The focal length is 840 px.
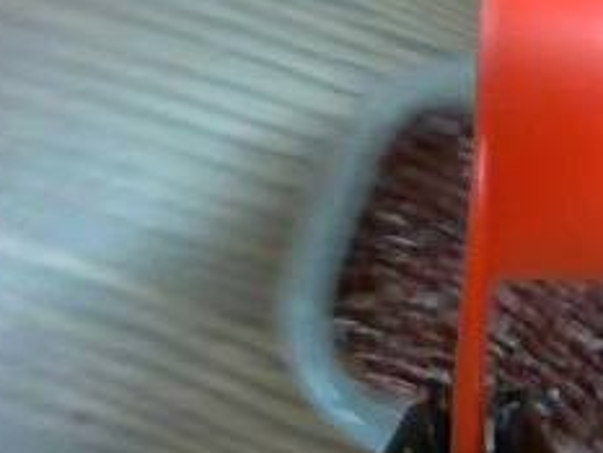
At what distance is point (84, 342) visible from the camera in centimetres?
29.4

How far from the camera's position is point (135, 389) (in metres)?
0.30

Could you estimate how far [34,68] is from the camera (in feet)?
0.96

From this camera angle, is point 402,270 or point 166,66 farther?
point 166,66

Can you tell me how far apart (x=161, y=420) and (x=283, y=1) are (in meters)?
0.15

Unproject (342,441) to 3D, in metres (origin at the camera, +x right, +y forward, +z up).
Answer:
(0.016, 0.304, -0.074)

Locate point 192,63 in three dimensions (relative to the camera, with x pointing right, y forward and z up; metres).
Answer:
(-0.036, 0.300, 0.056)

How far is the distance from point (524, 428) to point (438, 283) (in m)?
0.18

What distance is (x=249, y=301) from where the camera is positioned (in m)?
0.30

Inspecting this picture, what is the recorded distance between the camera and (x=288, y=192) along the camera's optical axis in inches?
11.94

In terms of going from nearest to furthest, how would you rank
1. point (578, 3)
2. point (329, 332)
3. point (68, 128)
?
point (578, 3) < point (329, 332) < point (68, 128)

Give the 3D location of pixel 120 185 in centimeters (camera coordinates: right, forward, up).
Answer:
(-5.7, 29.6, 1.4)

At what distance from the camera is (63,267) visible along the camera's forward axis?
29.4cm

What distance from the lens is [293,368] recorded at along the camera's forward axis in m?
0.30

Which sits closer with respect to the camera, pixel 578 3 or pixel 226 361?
pixel 578 3

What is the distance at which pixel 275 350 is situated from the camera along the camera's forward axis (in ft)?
0.99

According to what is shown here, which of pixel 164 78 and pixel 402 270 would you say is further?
pixel 164 78

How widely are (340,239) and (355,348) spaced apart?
1.30 inches

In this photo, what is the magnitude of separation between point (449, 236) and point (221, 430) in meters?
0.10

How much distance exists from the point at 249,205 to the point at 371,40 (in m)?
0.07

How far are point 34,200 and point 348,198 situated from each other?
0.10 meters

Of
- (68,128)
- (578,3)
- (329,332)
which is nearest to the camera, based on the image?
(578,3)

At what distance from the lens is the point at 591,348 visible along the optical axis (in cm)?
28.0
